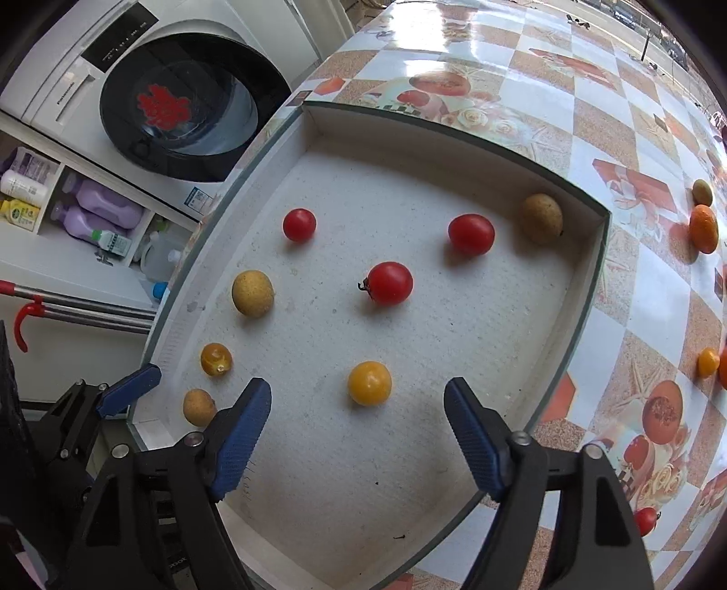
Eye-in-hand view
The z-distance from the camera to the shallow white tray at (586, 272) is 10.2 centimeters.
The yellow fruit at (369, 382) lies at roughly 12.4 centimeters from the camera.
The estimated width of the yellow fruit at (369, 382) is 2.1 centimeters.
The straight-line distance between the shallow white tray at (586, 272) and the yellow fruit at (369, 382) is 12.1 centimeters.
